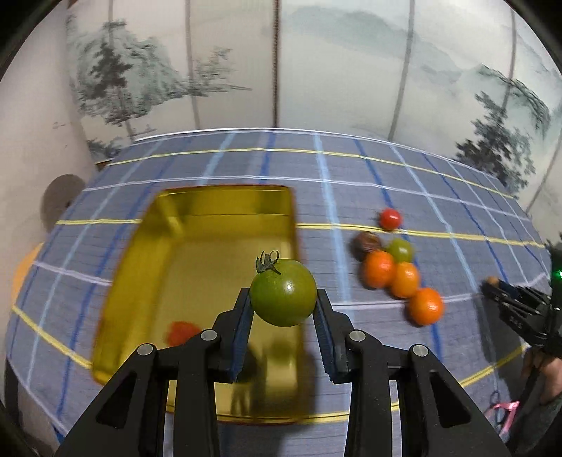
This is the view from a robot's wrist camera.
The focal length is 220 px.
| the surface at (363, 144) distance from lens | 0.471 meters |
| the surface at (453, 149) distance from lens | 0.667 meters |
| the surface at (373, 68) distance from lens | 0.569 meters |
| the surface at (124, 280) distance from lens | 0.173 meters |
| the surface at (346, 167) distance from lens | 0.381 meters |
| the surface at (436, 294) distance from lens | 0.174 meters |
